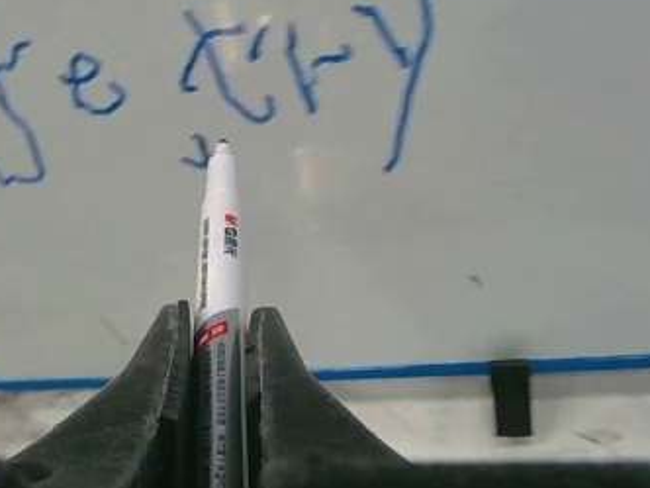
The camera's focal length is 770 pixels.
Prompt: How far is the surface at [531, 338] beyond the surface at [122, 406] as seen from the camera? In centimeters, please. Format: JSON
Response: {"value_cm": 16.2}

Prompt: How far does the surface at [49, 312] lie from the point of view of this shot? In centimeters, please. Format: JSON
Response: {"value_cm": 29.8}

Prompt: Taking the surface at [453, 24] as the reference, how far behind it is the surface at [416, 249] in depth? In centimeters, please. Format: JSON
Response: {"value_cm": 4.6}

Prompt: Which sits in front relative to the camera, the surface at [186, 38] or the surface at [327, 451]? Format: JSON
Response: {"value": "surface at [327, 451]"}

